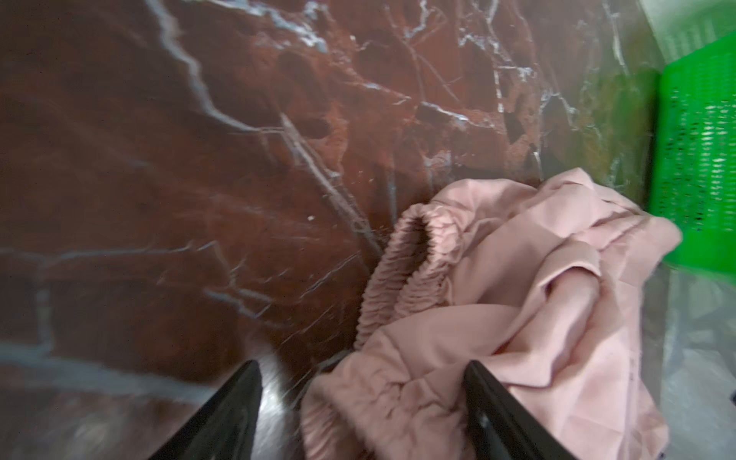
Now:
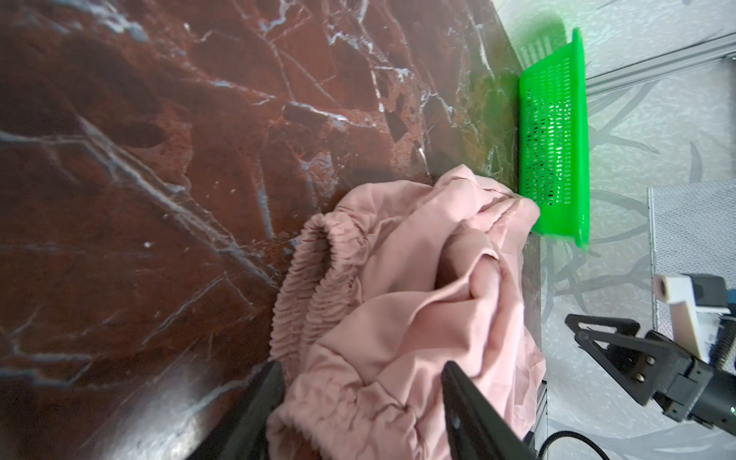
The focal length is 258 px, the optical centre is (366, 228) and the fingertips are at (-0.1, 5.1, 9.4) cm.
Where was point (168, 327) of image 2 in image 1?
[317, 289]
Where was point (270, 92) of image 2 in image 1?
[406, 93]
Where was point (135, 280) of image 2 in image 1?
[300, 245]
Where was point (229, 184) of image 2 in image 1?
[369, 174]
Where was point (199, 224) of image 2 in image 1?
[345, 206]
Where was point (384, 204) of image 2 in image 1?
[482, 203]
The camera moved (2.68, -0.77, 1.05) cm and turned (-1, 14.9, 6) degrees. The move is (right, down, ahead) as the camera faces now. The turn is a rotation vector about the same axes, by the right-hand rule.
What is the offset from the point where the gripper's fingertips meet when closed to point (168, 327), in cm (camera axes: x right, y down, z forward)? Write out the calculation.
Same point in image 1: (317, 289)
Lens distortion: small
Without the rotation = (317, 289) rotated by (1, -14.9, -6) degrees = (250, 298)
Shift in x = 250 - 168 = 82 px
Pixels from centre = 250 - 366 = -116 px
Depth = (focal length * move right - pixels from centre * move ahead) / shift = (258 * 2.68 - (-116) * 1.05) / 82 = (691.44 - (-121.8)) / 82 = 813.24 / 82 = 9.9 cm
Right of the camera ~ -7.6 cm
Down from the camera ~ 3.6 cm
Offset = (right, down, depth) - fingertips = (-7.6, 3.6, 9.9) - (-0.1, 5.1, 9.4) = (-7.5, -1.5, 0.5) cm
Would closing now pinch that exact spot? no
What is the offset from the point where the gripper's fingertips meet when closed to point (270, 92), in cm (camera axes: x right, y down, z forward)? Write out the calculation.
Same point in image 1: (406, 93)
Lens distortion: small
Without the rotation = (406, 93) rotated by (1, -14.9, -6) degrees = (324, 87)
Shift in x = 324 - 270 = 54 px
Pixels from centre = 324 - 366 = -42 px
Depth = (focal length * move right - pixels from centre * move ahead) / shift = (258 * 2.68 - (-42) * 1.05) / 54 = (691.44 - (-44.1)) / 54 = 735.54 / 54 = 13.6 cm
Right of the camera ~ -5.1 cm
Down from the camera ~ -6.7 cm
Offset = (right, down, depth) - fingertips = (-5.1, -6.7, 13.6) - (-0.1, 5.1, 9.4) = (-5.0, -11.8, 4.2) cm
Would closing now pinch that exact spot? no
